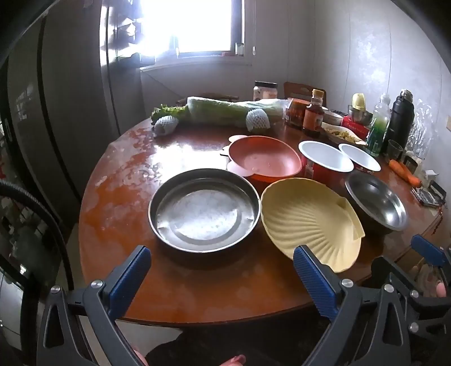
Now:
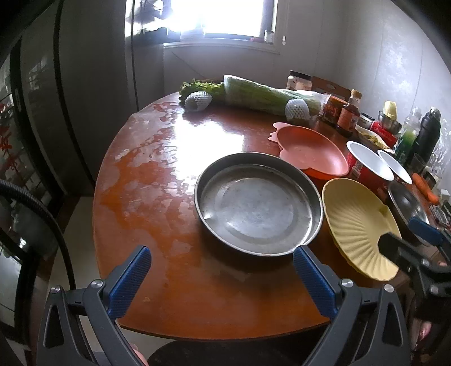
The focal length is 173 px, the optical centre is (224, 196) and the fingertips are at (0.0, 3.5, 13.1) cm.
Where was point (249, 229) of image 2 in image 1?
[195, 233]
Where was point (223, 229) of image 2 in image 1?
[173, 235]
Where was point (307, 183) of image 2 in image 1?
[250, 188]
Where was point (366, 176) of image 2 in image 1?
[319, 172]
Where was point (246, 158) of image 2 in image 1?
[195, 173]
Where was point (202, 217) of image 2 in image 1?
[155, 228]
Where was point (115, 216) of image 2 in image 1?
[95, 231]
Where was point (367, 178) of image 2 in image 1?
[321, 174]
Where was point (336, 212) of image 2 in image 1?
[283, 211]
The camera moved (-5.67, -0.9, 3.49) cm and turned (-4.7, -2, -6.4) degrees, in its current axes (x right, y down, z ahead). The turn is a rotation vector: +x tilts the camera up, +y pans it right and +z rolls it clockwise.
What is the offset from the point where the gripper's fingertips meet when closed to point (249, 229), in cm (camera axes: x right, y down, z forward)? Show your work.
Match in image 1: (195, 233)
Lens distortion: small
Without the rotation = (195, 233) rotated by (4.7, 2, 6.4) degrees = (198, 215)
Disparity in x = 198 − 249 = -51 px
Pixels from centre = 198 − 224 = -26 px
Depth = (focal length × move right − pixels from centre × move ahead) ÷ disparity = (173 × (-5.67) − (-26) × 3.49) ÷ (-51) = (-980.91 − (-90.74)) ÷ (-51) = -890.17 ÷ (-51) = 17.5 cm
Right of the camera = (x − centre x) × depth ÷ focal length = (249 − 224) × 17.5 ÷ 173 = 2.5 cm
Down from the camera = (y − centre y) × depth ÷ focal length = (229 − 196) × 17.5 ÷ 173 = 3.3 cm
Offset = (right, down, depth) − fingertips = (2.5, 3.3, 17.5) − (0.0, 3.5, 13.1) = (2.5, -0.2, 4.4) cm
Between the fingers? no
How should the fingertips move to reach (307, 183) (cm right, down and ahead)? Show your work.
Match in image 1: (250, 188)
Lens distortion: too large to triangulate
Depth by eye ≈ 19.2 cm
Right of the camera ≈ 10.2 cm
Down from the camera ≈ -1.6 cm
Offset = (right, down, depth) − fingertips = (10.2, -1.6, 19.2) − (0.0, 3.5, 13.1) = (10.2, -5.1, 6.1) cm
Between the fingers? no
